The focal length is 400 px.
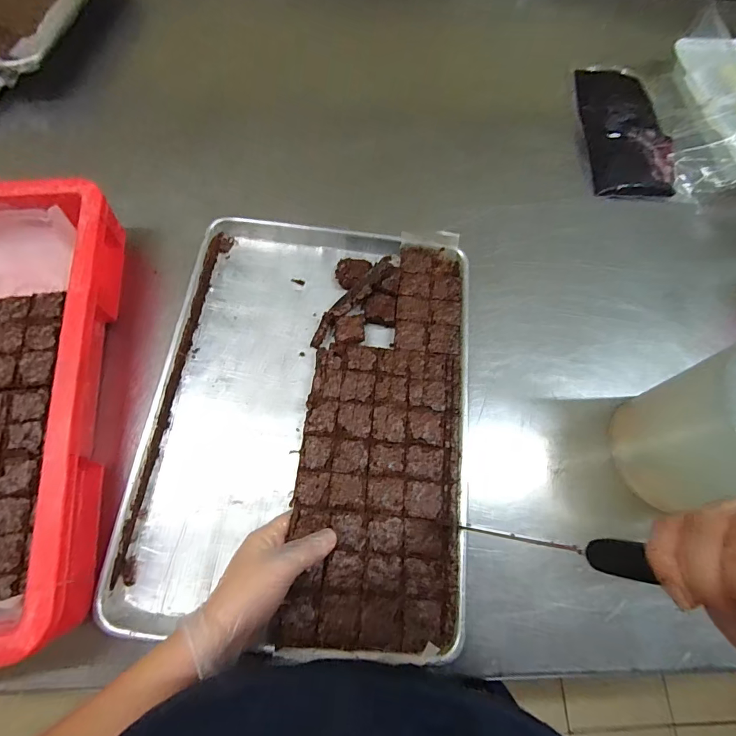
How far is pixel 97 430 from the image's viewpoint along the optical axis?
0.415 meters

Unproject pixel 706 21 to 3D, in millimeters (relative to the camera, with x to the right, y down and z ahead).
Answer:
(515, -527, 610)

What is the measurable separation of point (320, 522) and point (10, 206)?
474mm

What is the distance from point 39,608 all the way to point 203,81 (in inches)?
27.16

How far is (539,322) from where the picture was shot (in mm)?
497

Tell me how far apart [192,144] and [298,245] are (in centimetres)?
25.0

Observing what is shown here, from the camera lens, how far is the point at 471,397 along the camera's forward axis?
1.497 feet

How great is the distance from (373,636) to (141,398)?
33.1cm

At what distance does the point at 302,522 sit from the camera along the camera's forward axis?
1.180 feet

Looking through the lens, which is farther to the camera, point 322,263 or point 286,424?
point 322,263

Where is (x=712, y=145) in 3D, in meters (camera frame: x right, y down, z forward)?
(0.508, -0.328, 0.591)

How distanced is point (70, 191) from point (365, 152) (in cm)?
36.4

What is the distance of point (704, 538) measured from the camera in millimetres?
158

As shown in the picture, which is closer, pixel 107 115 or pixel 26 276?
pixel 26 276

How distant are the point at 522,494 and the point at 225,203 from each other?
20.81 inches

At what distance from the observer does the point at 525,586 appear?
0.389m

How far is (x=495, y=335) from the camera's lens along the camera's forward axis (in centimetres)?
48.7

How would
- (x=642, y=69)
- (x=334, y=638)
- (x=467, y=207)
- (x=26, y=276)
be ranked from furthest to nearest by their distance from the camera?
(x=642, y=69)
(x=467, y=207)
(x=26, y=276)
(x=334, y=638)

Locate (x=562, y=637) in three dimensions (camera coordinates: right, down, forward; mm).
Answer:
(185, 256, 381)

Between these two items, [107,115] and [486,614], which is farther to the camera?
[107,115]

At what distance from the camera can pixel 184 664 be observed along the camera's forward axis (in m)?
0.277

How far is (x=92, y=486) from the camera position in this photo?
380 mm

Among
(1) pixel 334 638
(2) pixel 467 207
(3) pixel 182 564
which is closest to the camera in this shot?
(1) pixel 334 638
